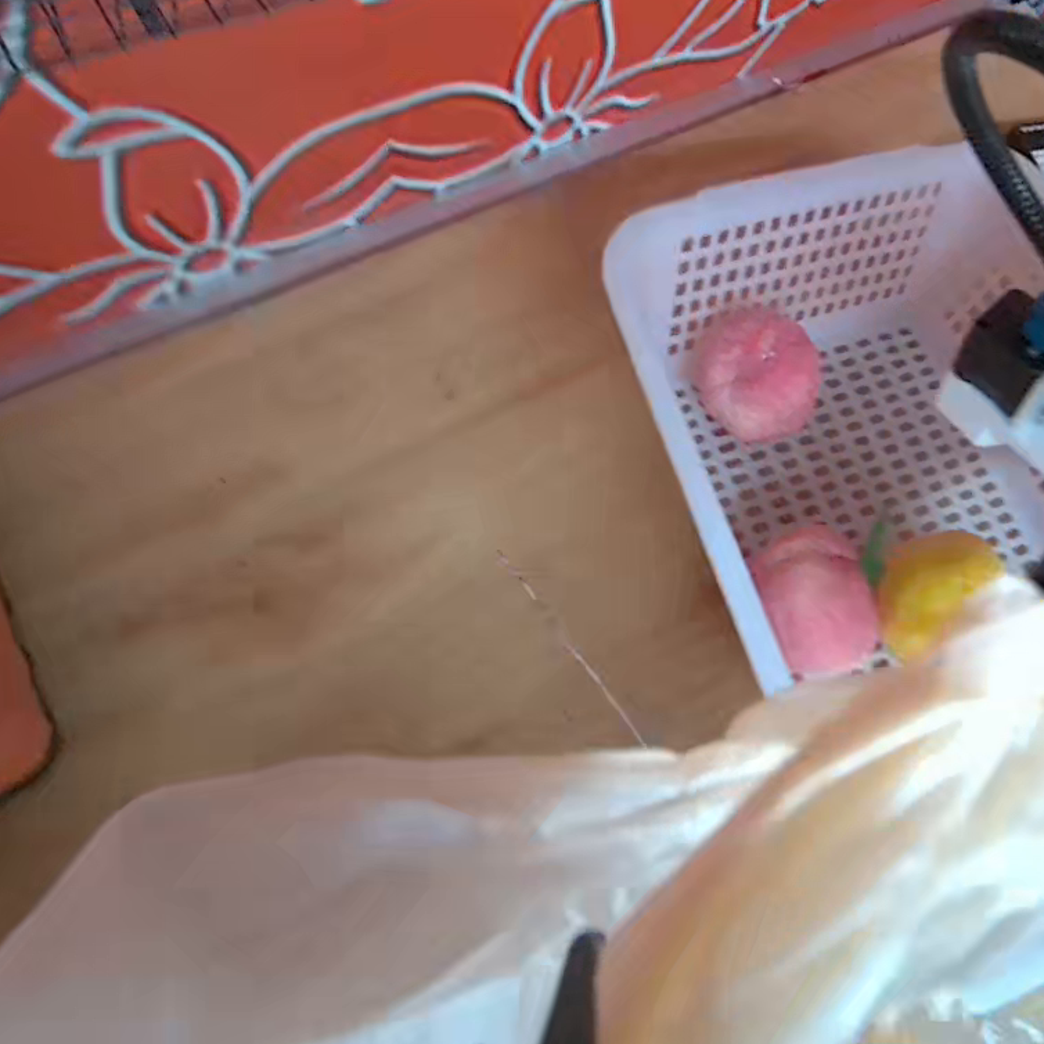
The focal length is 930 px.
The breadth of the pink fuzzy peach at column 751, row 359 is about 6.6 cm.
